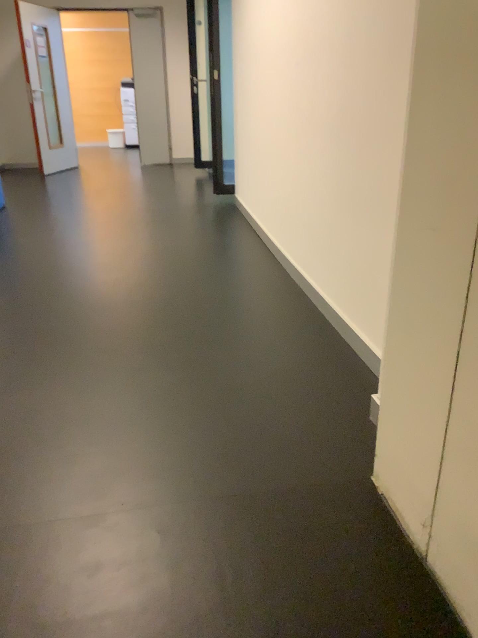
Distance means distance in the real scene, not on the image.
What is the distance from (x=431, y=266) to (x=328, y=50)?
4.87 feet

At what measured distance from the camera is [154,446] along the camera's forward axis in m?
1.55

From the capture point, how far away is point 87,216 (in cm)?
447

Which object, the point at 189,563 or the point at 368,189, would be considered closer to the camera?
the point at 189,563

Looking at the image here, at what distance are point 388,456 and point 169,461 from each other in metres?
0.60

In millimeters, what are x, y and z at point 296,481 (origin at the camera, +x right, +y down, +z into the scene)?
(153, 444, 1393)

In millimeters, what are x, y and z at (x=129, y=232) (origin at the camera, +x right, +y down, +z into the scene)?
(-812, -600, 3963)

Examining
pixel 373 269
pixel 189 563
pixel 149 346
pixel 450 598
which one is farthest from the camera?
pixel 149 346

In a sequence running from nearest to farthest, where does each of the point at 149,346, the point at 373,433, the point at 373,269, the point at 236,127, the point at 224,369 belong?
the point at 373,433, the point at 373,269, the point at 224,369, the point at 149,346, the point at 236,127

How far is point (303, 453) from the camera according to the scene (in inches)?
59.1

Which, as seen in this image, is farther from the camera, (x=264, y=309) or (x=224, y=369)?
(x=264, y=309)

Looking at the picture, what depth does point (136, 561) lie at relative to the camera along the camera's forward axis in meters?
1.16

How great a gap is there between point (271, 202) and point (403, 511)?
2.40m

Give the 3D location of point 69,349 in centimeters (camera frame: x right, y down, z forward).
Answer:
(-69, 15, 216)

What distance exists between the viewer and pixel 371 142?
5.82 ft

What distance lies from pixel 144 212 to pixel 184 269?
66.2 inches

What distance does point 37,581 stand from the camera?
1.12m

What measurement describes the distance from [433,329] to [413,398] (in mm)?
192

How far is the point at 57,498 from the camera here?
4.43ft

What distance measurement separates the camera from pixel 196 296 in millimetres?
2689

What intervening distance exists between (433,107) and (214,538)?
3.33 feet

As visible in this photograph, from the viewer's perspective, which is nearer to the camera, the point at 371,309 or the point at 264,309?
the point at 371,309

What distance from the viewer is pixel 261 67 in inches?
134
